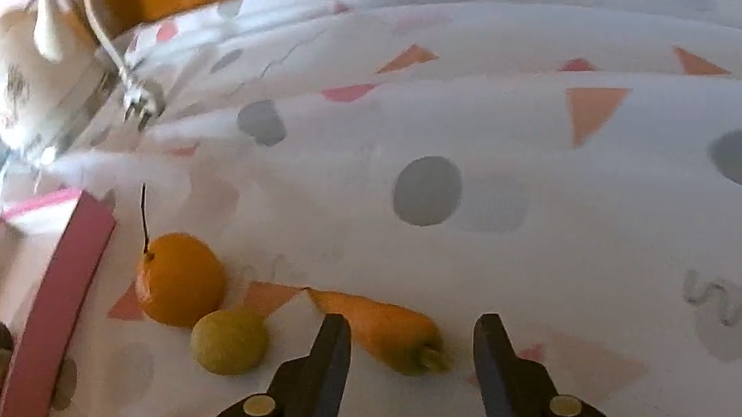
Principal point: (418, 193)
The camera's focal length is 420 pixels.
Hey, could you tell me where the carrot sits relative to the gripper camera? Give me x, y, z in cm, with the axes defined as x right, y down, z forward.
(-0.2, 3.8, 12.2)
